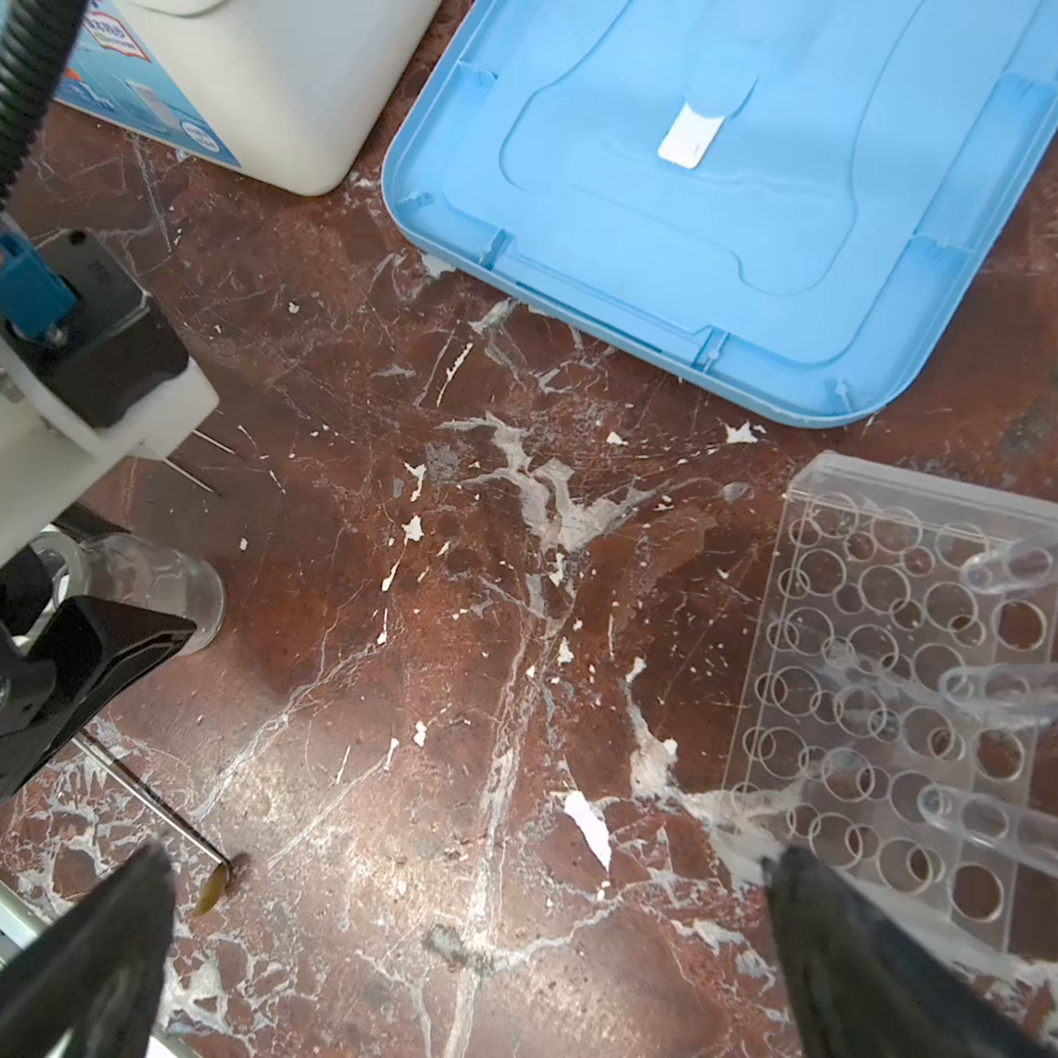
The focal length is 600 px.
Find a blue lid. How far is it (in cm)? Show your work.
Location: (735, 178)
Edge pixels: (391, 213), (1007, 213)
Span in the image = 1007 - 391 = 616 px
Actual span ≈ 25.4 cm
Distance from the camera = focal length * actual span / span in the image = 600 * 25.4 / 616 = 24.7 cm
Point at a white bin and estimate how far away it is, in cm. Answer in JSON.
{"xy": [259, 82], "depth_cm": 23.9}
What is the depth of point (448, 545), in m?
0.262
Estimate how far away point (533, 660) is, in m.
0.245
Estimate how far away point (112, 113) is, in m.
0.320
